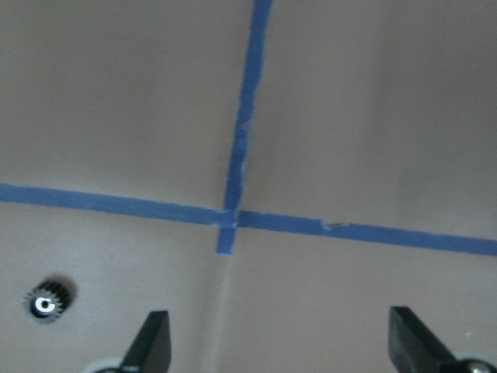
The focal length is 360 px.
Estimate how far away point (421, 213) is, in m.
0.217
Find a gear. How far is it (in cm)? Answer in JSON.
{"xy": [47, 301], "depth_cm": 20.8}
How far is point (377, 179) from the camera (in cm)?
21.2
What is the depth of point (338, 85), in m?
0.202
